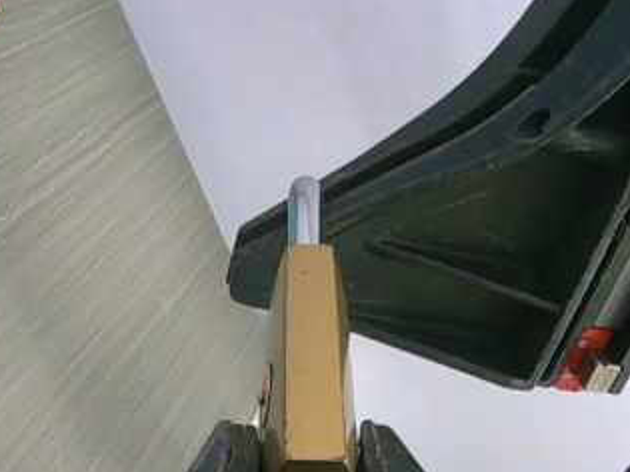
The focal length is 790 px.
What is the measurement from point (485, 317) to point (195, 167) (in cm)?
60.9

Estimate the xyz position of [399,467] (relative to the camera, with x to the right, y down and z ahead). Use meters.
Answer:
(0.012, 0.033, 0.110)

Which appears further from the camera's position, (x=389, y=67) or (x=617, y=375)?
(x=389, y=67)

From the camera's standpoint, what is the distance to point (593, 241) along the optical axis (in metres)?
0.184

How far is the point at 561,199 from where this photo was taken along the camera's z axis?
18.9 centimetres

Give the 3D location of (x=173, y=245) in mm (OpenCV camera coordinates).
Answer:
(-122, 9, 686)

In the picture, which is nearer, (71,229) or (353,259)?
(353,259)

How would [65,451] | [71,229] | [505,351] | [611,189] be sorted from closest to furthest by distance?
[611,189]
[505,351]
[65,451]
[71,229]

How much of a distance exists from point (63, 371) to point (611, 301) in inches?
16.81

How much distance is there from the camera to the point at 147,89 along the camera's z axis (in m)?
0.699

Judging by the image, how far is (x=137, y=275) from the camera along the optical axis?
0.630 metres

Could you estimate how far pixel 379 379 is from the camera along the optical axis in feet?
2.831

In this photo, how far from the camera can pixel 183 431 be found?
2.100 feet

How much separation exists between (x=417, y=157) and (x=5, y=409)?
0.378 m

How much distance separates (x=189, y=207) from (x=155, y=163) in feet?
0.176

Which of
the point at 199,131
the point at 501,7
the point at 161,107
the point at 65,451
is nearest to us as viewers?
the point at 65,451

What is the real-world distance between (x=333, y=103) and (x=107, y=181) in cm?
21.9

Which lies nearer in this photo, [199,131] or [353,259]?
[353,259]

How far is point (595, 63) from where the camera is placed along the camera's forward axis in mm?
175

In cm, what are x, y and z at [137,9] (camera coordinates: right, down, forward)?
(-15.7, -19.8, 72.3)

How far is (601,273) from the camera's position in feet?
0.612

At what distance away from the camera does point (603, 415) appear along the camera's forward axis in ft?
2.619

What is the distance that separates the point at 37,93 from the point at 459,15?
335mm
